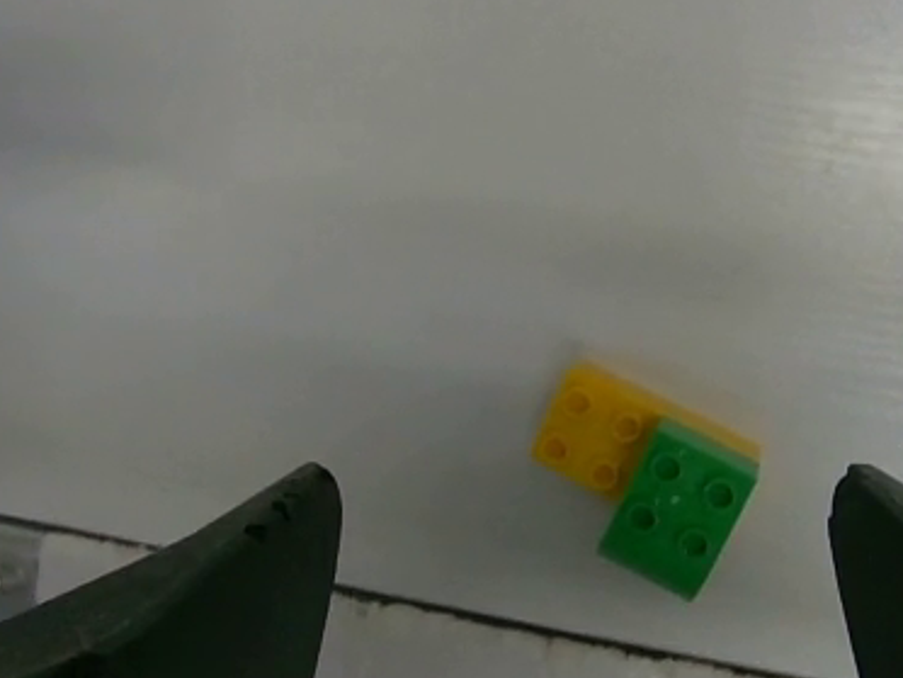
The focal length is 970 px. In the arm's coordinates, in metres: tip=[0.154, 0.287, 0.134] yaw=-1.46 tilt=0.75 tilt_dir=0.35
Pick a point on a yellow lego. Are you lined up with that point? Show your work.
Yellow lego: at (603, 416)
Going straight down, the gripper lands at: (689, 353)
Error right in the image ~ -0.024 m
Error up in the image ~ -0.016 m
Image right, in the arm's axes = (cos(yaw), sin(yaw)) = (cos(-1.46), sin(-1.46)) = (0.111, -0.994)
Image up, in the arm's axes = (-sin(yaw), cos(yaw)) = (0.994, 0.111)
Move = error right * image right + error up * image up = -0.024 * (0.111, -0.994) + (-0.016) * (0.994, 0.111) = (-0.019, 0.022) m
Target = tip + move = (0.154, 0.287) + (-0.019, 0.022) = (0.135, 0.309) m
Length of the move = sqrt((-0.019)**2 + 0.022**2) = 0.029 m
Lined up (within 0.02 m)? 0.029 >= 0.02, so no
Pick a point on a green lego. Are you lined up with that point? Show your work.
Green lego: at (690, 489)
Going straight down, the gripper lands at: (689, 353)
Error right in the image ~ 0.003 m
Error up in the image ~ -0.035 m
Image right, in the arm's axes = (cos(yaw), sin(yaw)) = (cos(-1.46), sin(-1.46)) = (0.111, -0.994)
Image up, in the arm's axes = (-sin(yaw), cos(yaw)) = (0.994, 0.111)
Move = error right * image right + error up * image up = 0.003 * (0.111, -0.994) + (-0.035) * (0.994, 0.111) = (-0.034, -0.007) m
Target = tip + move = (0.154, 0.287) + (-0.034, -0.007) = (0.120, 0.280) m
Length of the move = sqrt((-0.034)**2 + (-0.007)**2) = 0.035 m
Lined up (within 0.02 m)? 0.035 >= 0.02, so no
